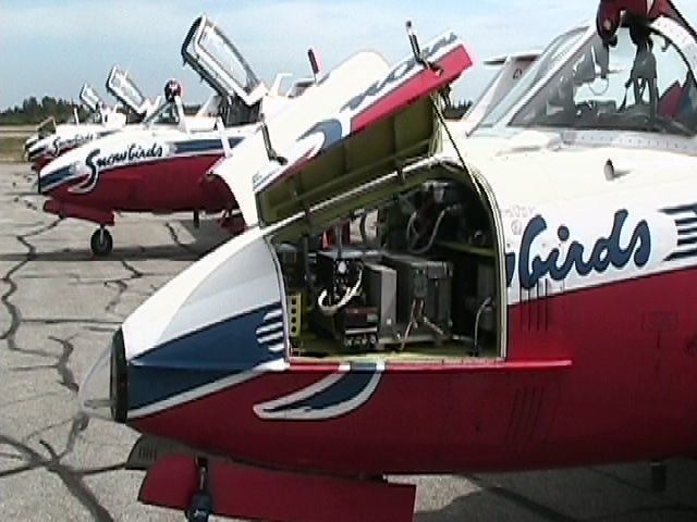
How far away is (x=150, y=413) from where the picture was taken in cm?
365

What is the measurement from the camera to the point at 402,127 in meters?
4.09

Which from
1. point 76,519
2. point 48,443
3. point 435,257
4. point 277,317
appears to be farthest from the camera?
point 48,443

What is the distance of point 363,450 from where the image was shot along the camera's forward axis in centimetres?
382

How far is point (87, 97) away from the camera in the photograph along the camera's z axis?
1364 inches

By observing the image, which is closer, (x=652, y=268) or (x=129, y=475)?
(x=652, y=268)

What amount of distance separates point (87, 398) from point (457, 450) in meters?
1.33

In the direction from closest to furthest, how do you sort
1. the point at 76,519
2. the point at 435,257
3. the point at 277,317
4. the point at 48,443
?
the point at 277,317, the point at 435,257, the point at 76,519, the point at 48,443

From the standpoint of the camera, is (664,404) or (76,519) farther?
(76,519)

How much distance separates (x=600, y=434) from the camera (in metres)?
4.07

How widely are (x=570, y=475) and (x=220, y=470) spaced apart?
291 centimetres

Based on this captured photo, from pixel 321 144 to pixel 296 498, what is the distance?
4.06ft

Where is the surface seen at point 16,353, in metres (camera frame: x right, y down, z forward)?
(-2.71, 0.76, 9.01)

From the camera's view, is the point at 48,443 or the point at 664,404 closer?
the point at 664,404

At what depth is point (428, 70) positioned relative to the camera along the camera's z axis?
367 centimetres

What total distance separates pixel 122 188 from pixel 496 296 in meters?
12.0

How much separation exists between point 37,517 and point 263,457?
219cm

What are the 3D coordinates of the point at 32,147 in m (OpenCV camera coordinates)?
(-7.87, -2.83, 27.44)

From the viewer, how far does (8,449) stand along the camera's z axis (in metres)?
6.55

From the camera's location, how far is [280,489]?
3848 mm

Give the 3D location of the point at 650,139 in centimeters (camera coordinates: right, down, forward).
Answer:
(125, -50, 456)

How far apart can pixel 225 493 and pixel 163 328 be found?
626 mm

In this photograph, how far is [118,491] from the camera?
586cm
